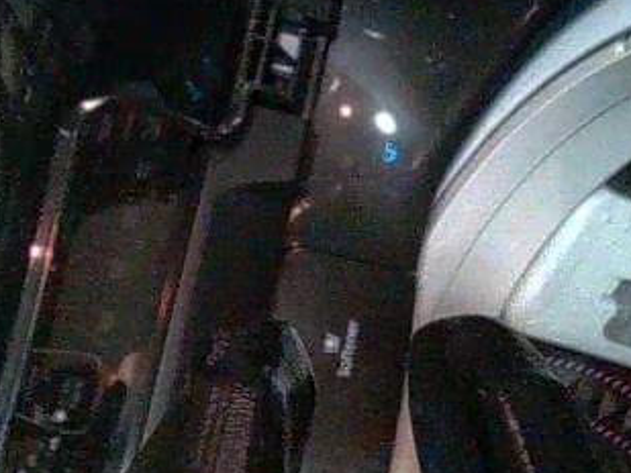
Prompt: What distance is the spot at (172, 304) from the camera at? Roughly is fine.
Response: Roughly 35 centimeters.

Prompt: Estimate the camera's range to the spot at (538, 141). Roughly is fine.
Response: Roughly 44 centimeters.

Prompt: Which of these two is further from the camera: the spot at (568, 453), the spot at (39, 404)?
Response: The spot at (39, 404).

